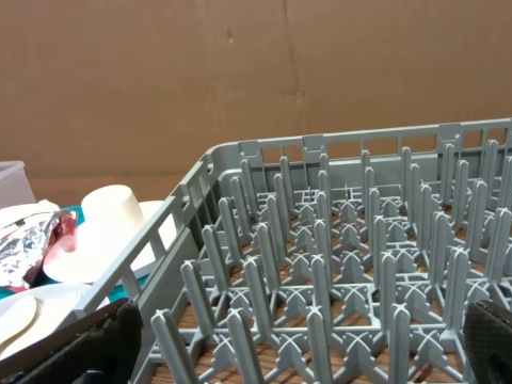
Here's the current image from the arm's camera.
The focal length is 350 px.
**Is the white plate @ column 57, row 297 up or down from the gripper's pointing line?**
Down

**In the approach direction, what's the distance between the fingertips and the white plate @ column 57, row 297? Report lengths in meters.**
~0.218 m

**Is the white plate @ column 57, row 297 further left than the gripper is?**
Yes

